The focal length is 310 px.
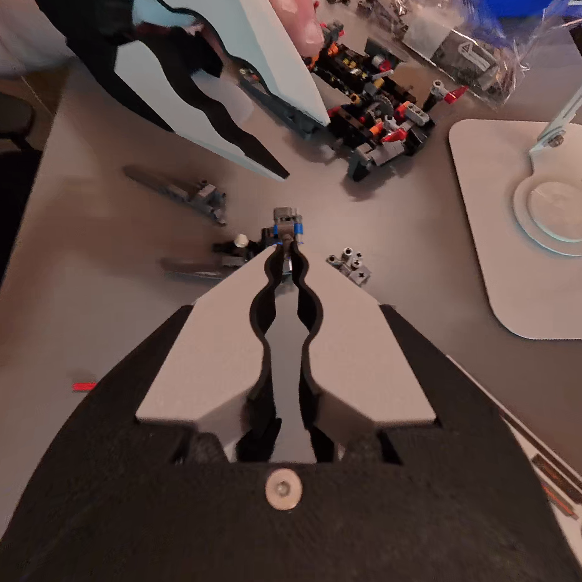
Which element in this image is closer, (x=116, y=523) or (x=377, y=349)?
(x=116, y=523)

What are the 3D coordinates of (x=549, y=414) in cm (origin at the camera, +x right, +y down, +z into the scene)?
(19.0, 9.0, 23.5)

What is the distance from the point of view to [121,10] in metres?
0.14

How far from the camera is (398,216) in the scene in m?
0.28

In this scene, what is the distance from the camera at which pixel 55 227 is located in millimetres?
250

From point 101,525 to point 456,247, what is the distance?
0.29m

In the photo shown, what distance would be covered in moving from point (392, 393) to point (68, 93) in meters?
0.39

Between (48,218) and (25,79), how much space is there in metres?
0.63

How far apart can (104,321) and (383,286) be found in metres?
0.22

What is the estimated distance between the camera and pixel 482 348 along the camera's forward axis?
0.809 feet

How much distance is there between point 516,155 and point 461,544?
371 millimetres

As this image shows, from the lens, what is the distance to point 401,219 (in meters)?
0.28

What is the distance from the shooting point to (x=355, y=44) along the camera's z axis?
0.34 m

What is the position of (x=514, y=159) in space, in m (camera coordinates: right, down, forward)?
(0.222, -0.132, 0.303)

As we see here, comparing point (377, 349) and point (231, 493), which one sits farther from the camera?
point (377, 349)

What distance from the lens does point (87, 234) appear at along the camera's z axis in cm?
25.1

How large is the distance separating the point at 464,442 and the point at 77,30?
226 mm

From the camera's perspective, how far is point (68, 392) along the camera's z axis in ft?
0.71

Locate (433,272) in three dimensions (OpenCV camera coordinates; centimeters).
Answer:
(12.2, -1.7, 26.4)

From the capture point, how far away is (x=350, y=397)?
7.0 cm
